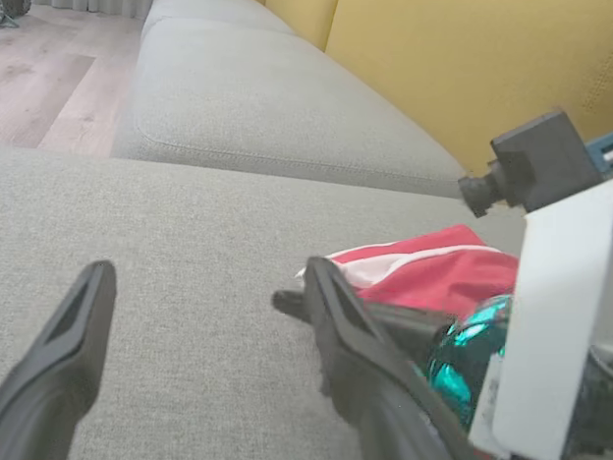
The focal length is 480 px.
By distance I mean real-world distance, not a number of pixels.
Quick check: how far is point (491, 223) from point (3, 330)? ~46.5 centimeters
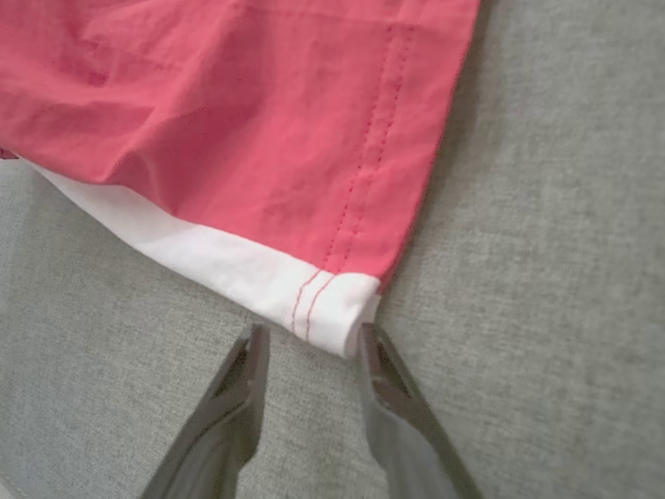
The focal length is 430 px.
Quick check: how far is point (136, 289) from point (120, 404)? ~4.0 centimeters
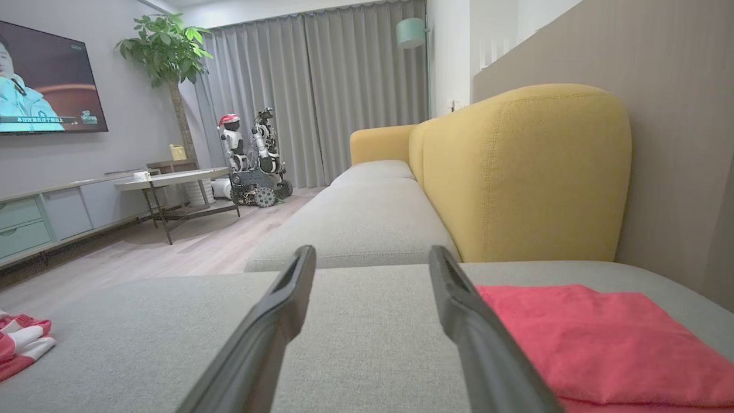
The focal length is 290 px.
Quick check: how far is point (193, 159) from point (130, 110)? ~68.1 centimeters
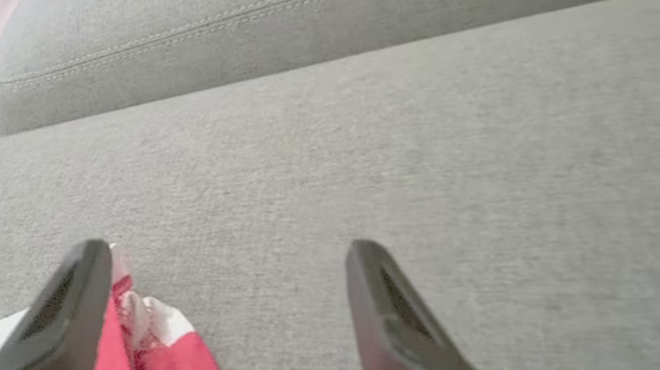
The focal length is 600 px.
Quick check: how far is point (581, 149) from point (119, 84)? ~37.8 centimeters
